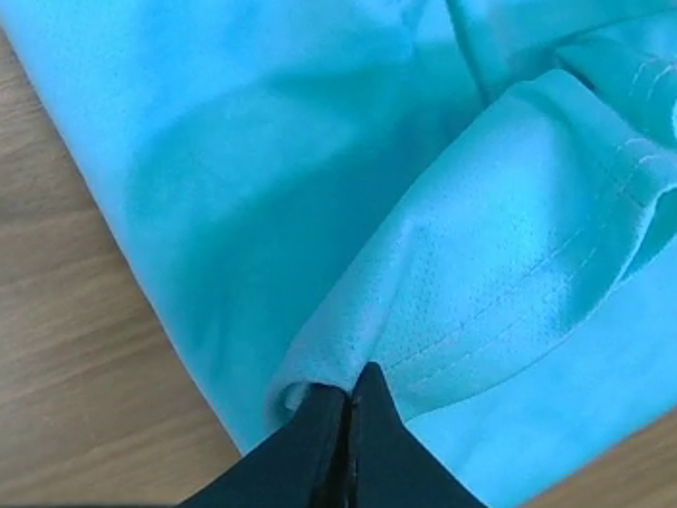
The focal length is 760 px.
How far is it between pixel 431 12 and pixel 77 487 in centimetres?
17.1

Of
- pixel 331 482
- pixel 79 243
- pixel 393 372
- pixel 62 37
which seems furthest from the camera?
pixel 79 243

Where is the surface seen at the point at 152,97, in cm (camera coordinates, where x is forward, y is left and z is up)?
(19.5, 4.7, 4.0)

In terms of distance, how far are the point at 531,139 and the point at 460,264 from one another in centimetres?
3.4

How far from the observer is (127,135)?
19.5 cm

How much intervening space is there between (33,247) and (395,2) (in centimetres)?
11.7

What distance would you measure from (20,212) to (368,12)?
10.6 centimetres

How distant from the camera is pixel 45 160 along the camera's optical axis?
20.0cm

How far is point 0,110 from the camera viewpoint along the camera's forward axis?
7.65 inches

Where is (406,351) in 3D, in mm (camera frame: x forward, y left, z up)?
(145, -13, -19)

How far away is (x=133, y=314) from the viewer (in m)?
0.216

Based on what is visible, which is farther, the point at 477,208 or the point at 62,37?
the point at 62,37

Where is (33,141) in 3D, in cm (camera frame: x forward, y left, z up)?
(19.8, 7.8, 2.9)

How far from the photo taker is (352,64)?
0.209 meters

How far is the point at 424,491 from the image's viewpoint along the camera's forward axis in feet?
0.269

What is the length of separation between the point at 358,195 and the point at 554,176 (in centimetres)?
6.8

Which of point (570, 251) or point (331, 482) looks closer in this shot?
point (331, 482)

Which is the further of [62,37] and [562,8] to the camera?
[562,8]

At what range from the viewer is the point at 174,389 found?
8.81 inches

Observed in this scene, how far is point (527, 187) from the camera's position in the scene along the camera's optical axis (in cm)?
15.6

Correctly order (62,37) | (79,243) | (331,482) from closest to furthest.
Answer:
(331,482) → (62,37) → (79,243)

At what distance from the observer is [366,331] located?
0.139 m

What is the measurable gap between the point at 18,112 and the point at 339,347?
113mm
